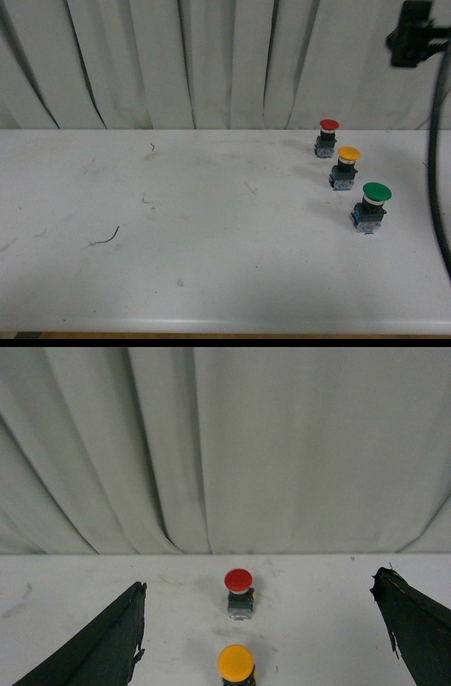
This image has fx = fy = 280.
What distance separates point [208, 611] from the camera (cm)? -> It's roughly 42.3cm from the lens.
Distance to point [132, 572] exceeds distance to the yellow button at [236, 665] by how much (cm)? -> I'd say 21.7cm.
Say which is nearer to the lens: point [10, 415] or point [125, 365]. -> It's point [125, 365].
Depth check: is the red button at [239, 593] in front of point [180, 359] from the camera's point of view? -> nope
